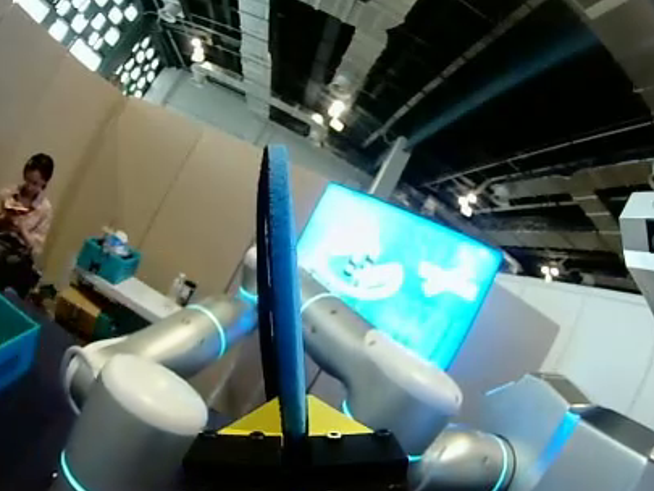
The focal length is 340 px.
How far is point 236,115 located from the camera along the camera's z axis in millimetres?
7545

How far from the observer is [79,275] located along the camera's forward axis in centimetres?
163.6

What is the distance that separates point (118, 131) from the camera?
2.28 m

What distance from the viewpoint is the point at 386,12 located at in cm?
362.9

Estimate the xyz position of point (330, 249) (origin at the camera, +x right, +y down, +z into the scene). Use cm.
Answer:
(1.8, 2.2, 185.7)

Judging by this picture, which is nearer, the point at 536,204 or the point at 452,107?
the point at 452,107

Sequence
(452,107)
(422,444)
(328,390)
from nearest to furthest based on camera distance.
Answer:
(422,444)
(328,390)
(452,107)

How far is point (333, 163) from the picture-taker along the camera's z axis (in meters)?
7.88

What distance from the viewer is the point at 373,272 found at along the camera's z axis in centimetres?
171.3

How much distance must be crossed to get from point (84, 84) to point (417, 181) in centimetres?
719.1

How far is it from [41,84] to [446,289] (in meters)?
2.88

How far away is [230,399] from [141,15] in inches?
281.82

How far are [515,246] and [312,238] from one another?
7.31m

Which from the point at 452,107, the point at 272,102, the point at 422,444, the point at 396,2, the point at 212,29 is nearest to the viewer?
the point at 422,444

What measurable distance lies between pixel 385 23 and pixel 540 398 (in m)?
4.72

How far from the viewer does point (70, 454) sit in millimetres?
176

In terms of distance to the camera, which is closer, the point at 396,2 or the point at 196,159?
the point at 196,159

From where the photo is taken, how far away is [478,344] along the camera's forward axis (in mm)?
2196

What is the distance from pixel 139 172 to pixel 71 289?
1.06 metres

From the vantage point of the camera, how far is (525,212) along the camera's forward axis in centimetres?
687.5

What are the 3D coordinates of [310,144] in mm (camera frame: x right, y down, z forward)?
(-356, -2389, 7835)

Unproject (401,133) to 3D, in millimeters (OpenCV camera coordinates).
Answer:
(1565, -2338, 6746)

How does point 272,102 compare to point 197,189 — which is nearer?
point 197,189
